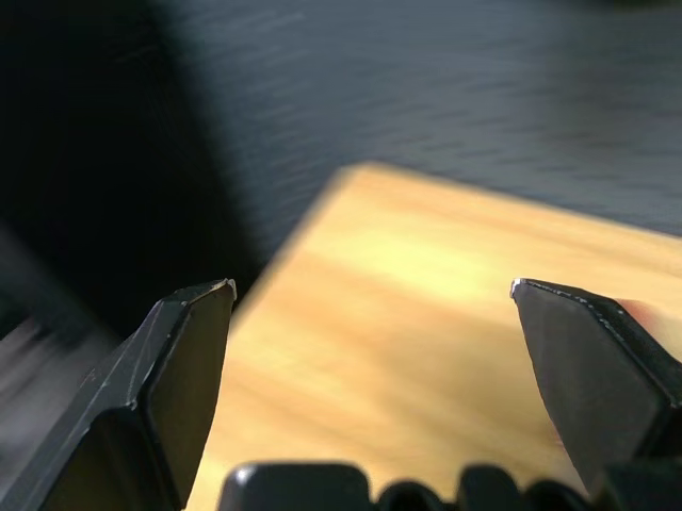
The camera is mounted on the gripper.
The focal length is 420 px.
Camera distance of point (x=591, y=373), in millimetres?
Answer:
75 millimetres.
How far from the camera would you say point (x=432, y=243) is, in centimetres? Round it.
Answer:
28 centimetres.
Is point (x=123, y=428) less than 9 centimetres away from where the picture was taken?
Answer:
Yes.
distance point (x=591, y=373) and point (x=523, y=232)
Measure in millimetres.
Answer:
223 millimetres.
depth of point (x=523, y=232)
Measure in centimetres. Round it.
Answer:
28 centimetres.
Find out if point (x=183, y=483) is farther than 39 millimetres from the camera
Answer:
Yes.
